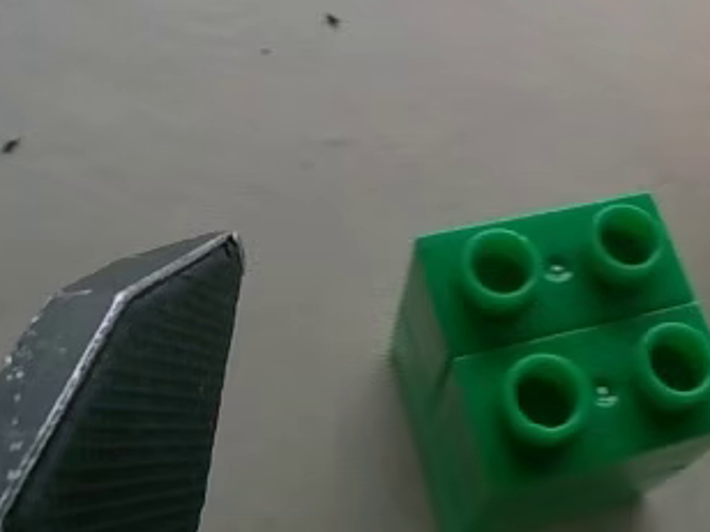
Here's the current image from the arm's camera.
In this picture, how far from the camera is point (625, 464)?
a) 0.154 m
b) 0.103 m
b
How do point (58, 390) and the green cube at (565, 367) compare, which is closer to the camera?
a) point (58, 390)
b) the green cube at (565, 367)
a
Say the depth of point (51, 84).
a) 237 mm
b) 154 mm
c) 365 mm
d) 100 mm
b
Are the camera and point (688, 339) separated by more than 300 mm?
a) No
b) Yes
a
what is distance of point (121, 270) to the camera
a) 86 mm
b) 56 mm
a
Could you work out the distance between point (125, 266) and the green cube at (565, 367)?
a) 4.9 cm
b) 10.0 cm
a
